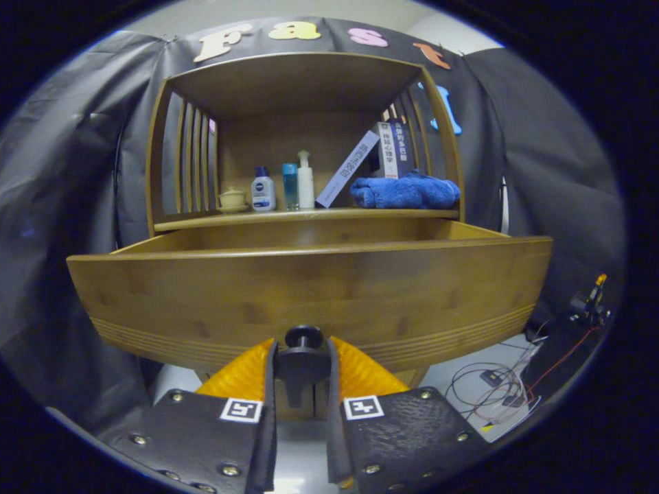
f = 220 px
**From where the camera stands, is the drawer seen at (305, 295) or the thin box seen at (347, 169) closer? Reply in plain English.**
That would be the drawer.

**What's the camera depth reading for the cabinet seen at (305, 138)? Reply in plain English.**
Depth: 63.3 centimeters.

**So which is further, the pump bottle seen at (305, 180) or the dark knob seen at (303, 337)? Reply in plain English.**
The pump bottle, I'd say.

**In terms of distance from the camera, does the folded blue towel seen at (406, 192) exceed the small cup seen at (232, 198)?**
no

**Along the viewing direction, how far away is the white bottle seen at (263, 190)? Reply in plain English.**
I'd estimate 56.4 centimeters.

**Which is at less depth: the spot at (156, 191) or the spot at (291, 92)? Reply in plain English.**
The spot at (156, 191) is closer.

